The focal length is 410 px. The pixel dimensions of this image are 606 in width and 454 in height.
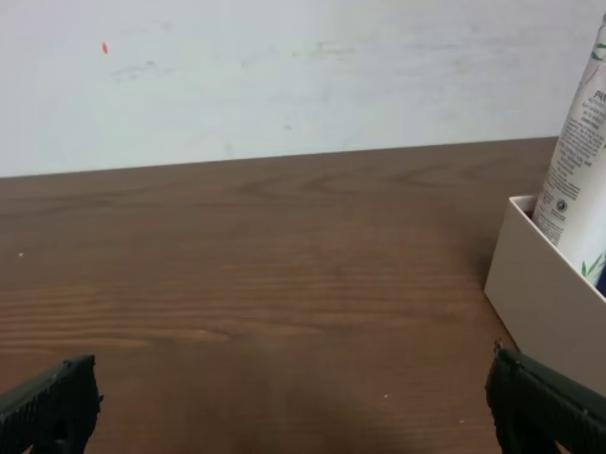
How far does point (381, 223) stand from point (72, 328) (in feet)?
1.026

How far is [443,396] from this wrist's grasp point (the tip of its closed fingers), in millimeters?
215

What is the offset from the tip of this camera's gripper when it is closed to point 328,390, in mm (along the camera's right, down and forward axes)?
(22, 76, 181)

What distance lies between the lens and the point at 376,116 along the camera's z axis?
590mm

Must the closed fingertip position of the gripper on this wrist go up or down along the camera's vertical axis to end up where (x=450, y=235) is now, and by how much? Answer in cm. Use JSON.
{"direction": "up", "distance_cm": 2.5}

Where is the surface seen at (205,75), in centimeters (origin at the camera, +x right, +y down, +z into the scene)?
(-13.0, -20.2, 53.8)

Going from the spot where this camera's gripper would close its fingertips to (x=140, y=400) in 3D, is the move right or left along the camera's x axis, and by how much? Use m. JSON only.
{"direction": "left", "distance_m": 0.105}

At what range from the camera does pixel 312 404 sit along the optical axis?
26.8 centimetres

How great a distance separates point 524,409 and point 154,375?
0.265m

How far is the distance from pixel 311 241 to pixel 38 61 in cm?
42.4

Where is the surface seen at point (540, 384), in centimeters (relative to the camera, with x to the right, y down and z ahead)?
(4.4, 2.9, 7.8)

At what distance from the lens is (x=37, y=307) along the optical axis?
0.352 m

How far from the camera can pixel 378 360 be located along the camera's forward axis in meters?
0.297

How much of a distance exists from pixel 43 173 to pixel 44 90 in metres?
0.128

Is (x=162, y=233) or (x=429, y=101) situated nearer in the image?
(x=162, y=233)

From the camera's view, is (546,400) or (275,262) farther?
(275,262)

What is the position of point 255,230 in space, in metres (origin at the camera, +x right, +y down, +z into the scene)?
(-0.052, 0.004, 0.447)

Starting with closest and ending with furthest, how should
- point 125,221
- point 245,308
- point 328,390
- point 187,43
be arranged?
point 328,390
point 245,308
point 125,221
point 187,43

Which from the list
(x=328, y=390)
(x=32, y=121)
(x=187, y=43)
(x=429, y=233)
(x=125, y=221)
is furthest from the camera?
(x=32, y=121)

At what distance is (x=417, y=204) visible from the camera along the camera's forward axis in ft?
1.572

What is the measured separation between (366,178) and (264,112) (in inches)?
6.72

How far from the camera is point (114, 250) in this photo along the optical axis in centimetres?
42.3

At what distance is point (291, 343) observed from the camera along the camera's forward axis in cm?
31.1

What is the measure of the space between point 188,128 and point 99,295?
29.4cm

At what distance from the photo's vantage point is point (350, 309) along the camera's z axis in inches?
13.44

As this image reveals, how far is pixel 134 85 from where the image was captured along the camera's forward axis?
0.535 meters

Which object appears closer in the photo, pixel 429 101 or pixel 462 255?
pixel 462 255
